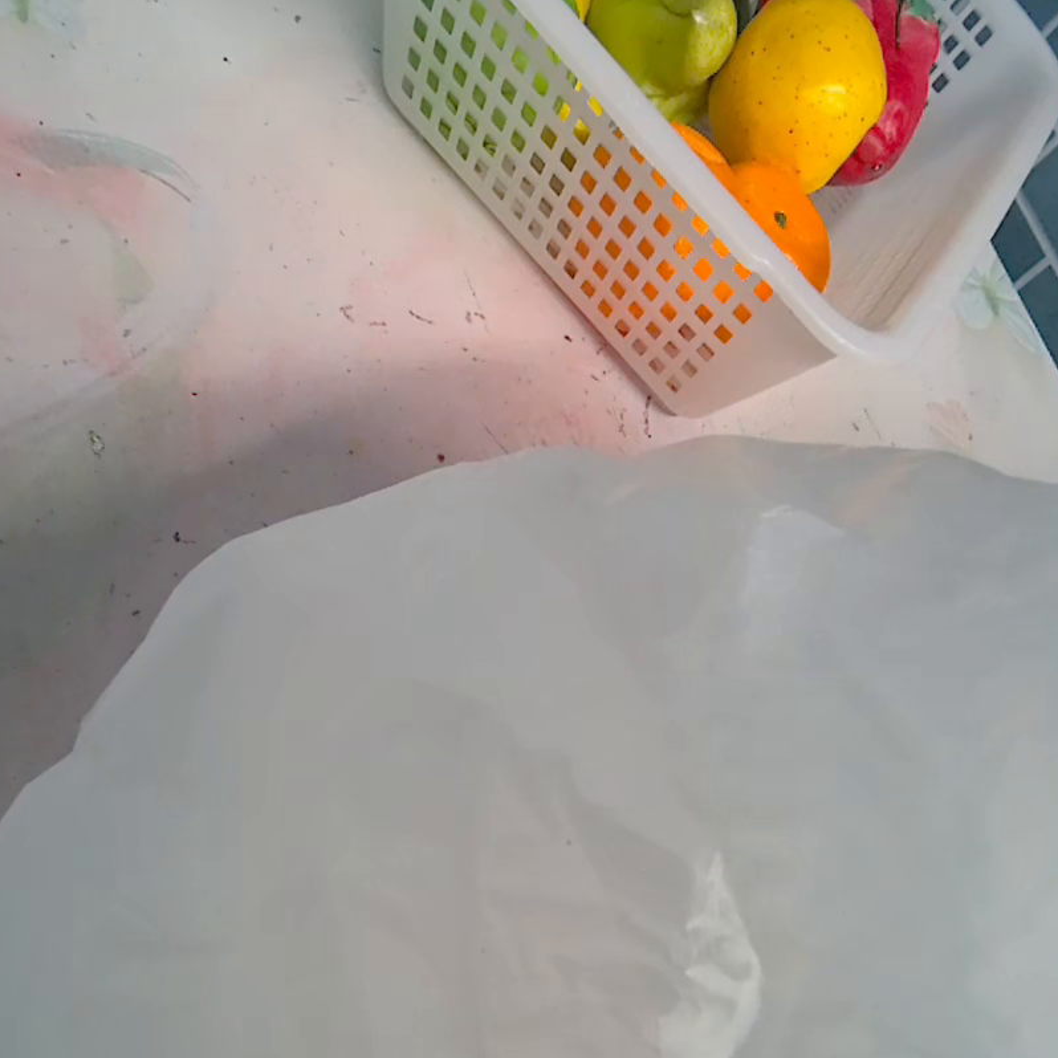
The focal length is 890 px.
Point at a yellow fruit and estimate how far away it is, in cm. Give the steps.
Location: (798, 93)
Opposite edges: (738, 39), (864, 135)
Span in the image = √((864 − 738)² + (135 − 39)²) = 158 px
True span ≈ 6.7 cm
Distance = focal length × true span ÷ span in the image = 890 × 6.7 ÷ 158 = 37.7 cm
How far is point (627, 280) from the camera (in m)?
0.349
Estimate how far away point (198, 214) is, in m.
0.323
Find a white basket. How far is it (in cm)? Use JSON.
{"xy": [524, 104], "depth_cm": 32.4}
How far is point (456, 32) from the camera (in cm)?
32.3
